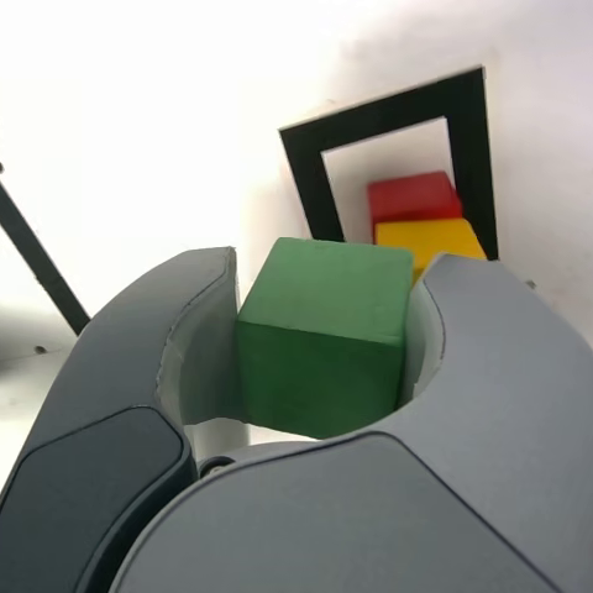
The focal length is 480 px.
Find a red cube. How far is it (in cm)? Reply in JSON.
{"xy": [425, 197], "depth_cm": 23.1}
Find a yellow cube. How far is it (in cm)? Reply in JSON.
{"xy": [450, 235], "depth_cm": 20.6}
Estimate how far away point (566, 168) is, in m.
0.237
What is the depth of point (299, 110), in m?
0.242
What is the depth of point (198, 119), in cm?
25.2
